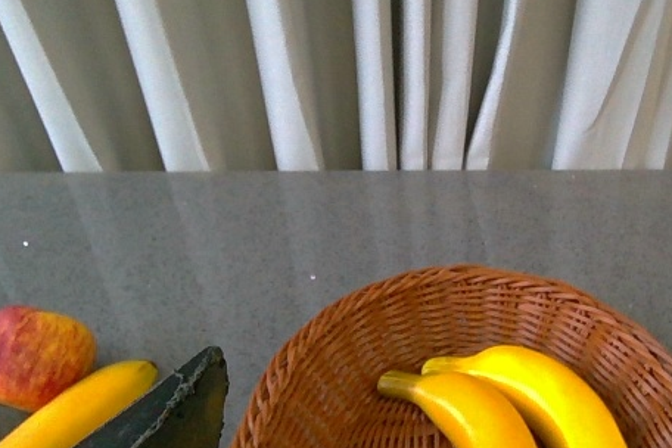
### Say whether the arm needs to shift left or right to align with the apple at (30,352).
Left, no doubt.

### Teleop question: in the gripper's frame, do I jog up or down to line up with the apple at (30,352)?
You'd move down.

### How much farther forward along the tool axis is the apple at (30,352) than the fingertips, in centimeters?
Roughly 19.6 cm ahead of the tips.

